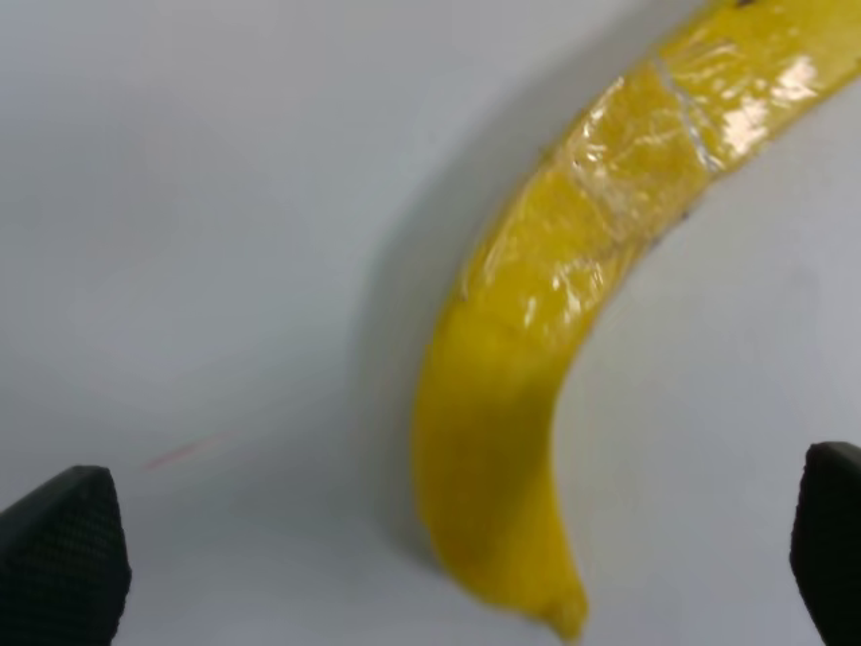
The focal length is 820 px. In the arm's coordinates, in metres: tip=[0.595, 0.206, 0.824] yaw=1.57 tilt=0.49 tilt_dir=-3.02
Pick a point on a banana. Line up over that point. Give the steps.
Banana: pixel (537, 392)
Where the gripper would land: (469, 474)
Offset right in the picture ≈ 0.015 m
Offset up in the picture ≈ 0.017 m
Picture right, in the arm's axes = (cos(yaw), sin(yaw)) = (cos(1.57), sin(1.57)) = (0.001, 1.000)
Picture up, in the arm's axes = (-sin(yaw), cos(yaw)) = (-1.000, 0.001)
Move = offset right · picture right + offset up · picture up = 0.015 · (0.001, 1.000) + 0.017 · (-1.000, 0.001) = (-0.017, 0.015) m
New position = tip + move = (0.595, 0.206) + (-0.017, 0.015) = (0.578, 0.221) m
Length of the move = √((-0.017)² + 0.015²) = 0.023 m
Lined up before moving (within 0.02 m)? 0.023 ≥ 0.02, so no
